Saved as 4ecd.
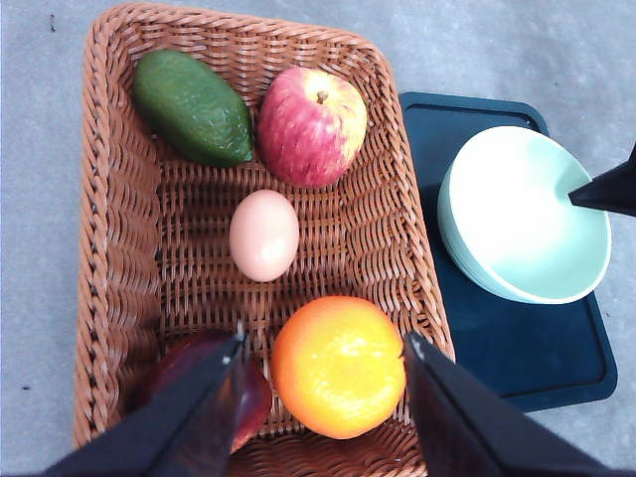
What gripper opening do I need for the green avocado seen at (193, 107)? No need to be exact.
~5 centimetres
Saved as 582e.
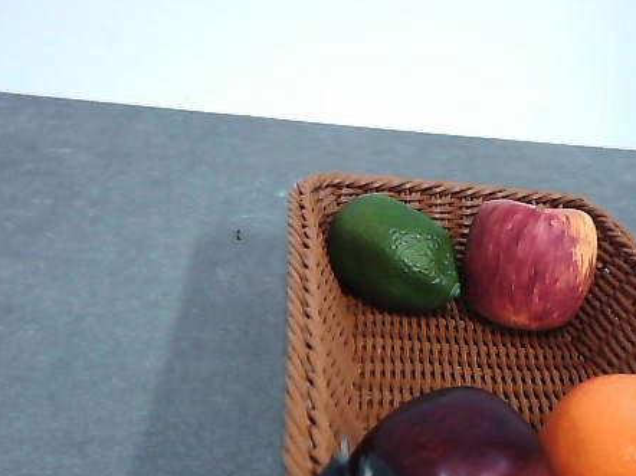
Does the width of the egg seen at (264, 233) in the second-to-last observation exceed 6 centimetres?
no
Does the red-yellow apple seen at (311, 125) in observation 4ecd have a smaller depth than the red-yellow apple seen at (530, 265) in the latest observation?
yes
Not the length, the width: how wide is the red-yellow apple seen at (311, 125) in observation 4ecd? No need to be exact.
~7 centimetres
